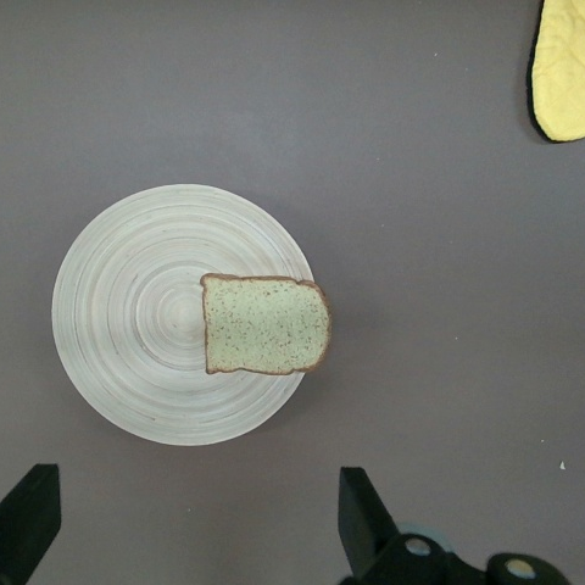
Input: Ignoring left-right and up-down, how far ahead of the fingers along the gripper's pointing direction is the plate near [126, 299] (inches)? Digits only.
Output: 15.4
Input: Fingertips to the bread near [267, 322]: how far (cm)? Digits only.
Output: 36.3
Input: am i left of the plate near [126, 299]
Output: no
